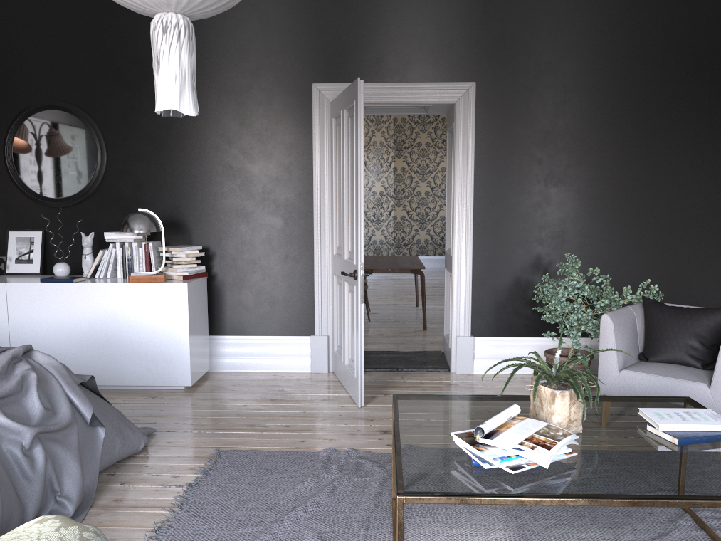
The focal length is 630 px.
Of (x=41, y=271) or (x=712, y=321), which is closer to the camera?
(x=712, y=321)

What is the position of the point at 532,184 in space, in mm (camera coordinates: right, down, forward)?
(1488, -746, 5467)

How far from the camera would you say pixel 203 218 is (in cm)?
561

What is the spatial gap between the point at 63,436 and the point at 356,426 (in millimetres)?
1865

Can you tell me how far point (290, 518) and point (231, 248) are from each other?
3.11 metres

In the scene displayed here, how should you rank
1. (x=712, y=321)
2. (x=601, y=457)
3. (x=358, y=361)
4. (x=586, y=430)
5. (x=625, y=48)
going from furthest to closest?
(x=625, y=48) > (x=358, y=361) > (x=712, y=321) > (x=586, y=430) > (x=601, y=457)

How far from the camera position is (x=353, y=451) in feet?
12.4

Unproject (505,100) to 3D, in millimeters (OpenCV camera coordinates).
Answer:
(1237, -1445, 5405)

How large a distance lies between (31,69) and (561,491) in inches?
218

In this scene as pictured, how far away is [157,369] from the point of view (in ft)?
16.7

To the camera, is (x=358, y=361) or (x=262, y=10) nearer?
(x=358, y=361)

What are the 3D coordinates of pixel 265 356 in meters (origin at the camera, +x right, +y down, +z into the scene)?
(-0.86, 0.78, 5.69)

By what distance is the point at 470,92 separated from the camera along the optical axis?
17.7ft

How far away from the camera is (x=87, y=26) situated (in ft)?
17.9

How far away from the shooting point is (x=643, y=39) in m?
5.32

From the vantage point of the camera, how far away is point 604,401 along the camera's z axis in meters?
2.99

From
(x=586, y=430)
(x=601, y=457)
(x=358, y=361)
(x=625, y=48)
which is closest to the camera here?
(x=601, y=457)

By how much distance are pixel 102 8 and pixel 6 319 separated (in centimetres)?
274

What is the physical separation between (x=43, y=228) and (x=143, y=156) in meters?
1.13

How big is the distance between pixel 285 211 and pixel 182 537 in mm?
3243

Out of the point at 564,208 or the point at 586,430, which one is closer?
the point at 586,430

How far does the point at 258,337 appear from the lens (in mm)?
5690

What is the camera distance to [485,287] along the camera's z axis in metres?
5.58
